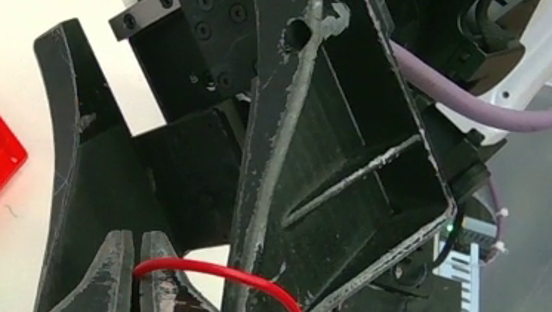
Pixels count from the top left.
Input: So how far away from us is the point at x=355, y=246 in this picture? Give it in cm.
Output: 17.7
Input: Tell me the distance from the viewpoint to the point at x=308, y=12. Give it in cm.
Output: 16.1
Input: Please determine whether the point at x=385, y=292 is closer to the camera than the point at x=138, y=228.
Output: No
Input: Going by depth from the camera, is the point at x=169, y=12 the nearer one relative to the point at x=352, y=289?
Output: No
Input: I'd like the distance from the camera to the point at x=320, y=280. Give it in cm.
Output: 16.2
